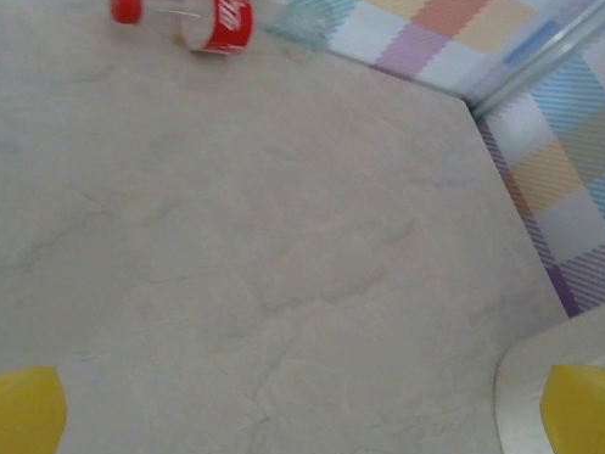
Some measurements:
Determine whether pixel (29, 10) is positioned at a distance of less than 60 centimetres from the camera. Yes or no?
yes
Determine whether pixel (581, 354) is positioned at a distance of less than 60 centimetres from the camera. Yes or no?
yes
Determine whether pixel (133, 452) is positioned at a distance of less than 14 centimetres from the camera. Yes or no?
no
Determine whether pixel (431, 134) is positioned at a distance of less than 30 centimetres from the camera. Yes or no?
no
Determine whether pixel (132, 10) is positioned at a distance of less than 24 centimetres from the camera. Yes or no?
no
